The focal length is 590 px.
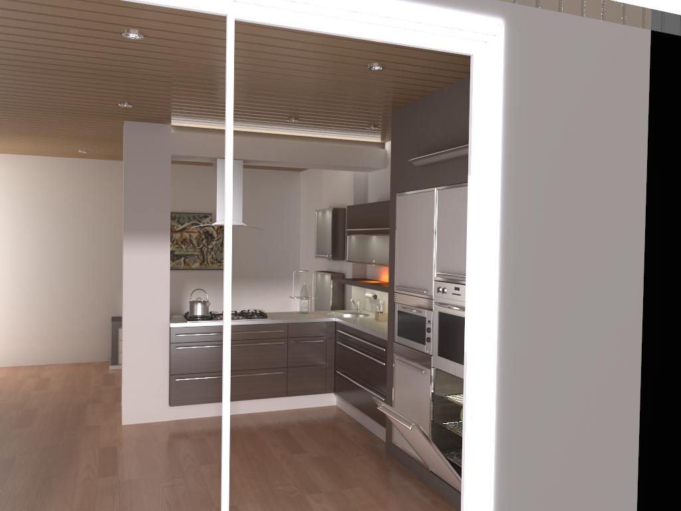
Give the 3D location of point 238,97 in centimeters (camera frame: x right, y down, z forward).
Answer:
(-74, -115, 428)

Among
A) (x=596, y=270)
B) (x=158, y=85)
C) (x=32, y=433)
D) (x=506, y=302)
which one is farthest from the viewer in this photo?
(x=32, y=433)

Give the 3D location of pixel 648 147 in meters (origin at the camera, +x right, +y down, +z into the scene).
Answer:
(1.48, -0.52, 2.82)

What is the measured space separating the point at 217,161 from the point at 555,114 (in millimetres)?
3643

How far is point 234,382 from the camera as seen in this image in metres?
5.54

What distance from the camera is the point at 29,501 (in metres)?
3.72

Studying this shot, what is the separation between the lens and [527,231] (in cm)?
258

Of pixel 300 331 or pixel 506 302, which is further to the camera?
pixel 300 331

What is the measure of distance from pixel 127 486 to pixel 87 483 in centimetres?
29

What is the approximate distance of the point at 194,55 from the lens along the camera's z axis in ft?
10.9

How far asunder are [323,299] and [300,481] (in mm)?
3058

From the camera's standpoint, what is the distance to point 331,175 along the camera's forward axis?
283 inches

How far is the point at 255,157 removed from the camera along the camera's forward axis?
18.4 feet

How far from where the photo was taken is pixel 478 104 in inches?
99.8

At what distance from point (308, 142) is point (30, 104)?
2.44m

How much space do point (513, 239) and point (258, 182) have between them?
254 inches

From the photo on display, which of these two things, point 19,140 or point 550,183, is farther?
point 19,140

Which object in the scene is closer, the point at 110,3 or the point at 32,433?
the point at 110,3

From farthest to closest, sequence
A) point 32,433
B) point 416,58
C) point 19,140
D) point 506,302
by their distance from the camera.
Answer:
point 19,140
point 32,433
point 416,58
point 506,302

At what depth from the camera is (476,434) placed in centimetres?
258

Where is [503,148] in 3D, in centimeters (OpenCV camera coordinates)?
(69, -46, 252)

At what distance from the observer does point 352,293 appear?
21.5ft

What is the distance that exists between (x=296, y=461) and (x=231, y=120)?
3.10 meters
